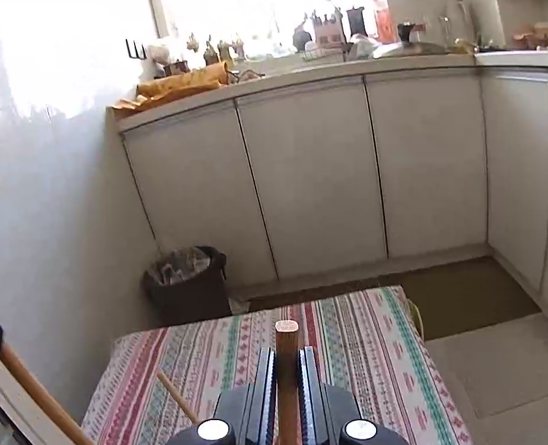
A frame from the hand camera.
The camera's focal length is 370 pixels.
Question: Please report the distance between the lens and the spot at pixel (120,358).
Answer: 0.684 m.

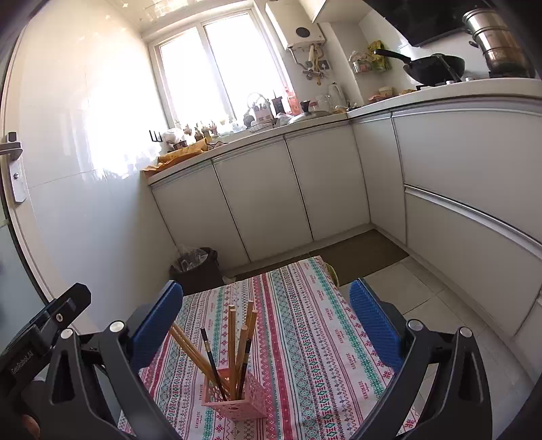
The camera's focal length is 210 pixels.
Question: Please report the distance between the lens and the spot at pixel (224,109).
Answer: 1.594 m.

